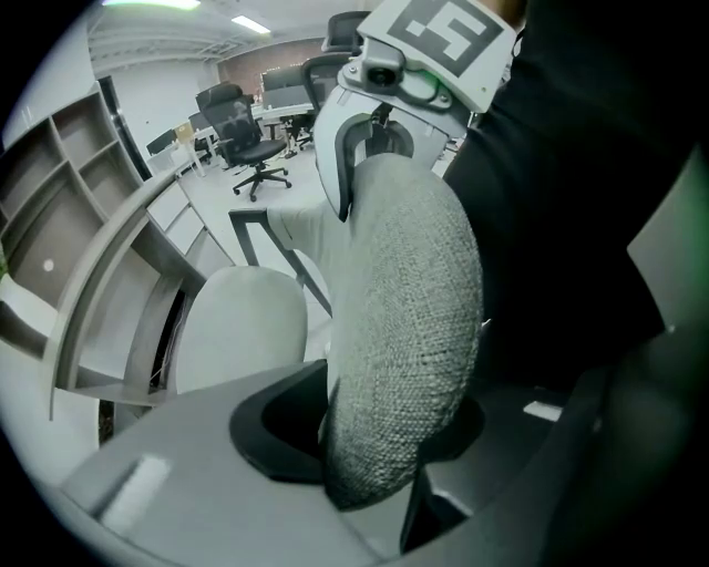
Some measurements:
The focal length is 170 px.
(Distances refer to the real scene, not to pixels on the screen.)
From the spot at pixel 239,205 to the spot at pixel 260,192 it is 1.0 feet.
Relative to the camera, the spot at pixel 239,197 sits at a depth of 5.2 feet.
The distance from the camera to the spot at pixel 300,198 is 5.1 feet.
The 3D distance between the spot at pixel 300,198 and the spot at pixel 317,133 comes to 5.6 feet.
From where the picture was taken, the spot at pixel 317,133 is about 0.3 feet away.
